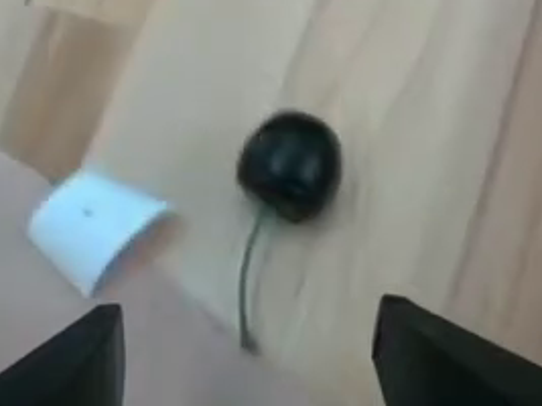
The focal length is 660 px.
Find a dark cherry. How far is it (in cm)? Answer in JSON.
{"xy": [291, 163], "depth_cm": 15.1}
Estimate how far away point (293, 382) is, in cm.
15.1
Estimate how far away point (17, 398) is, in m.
0.071
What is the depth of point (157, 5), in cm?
18.8
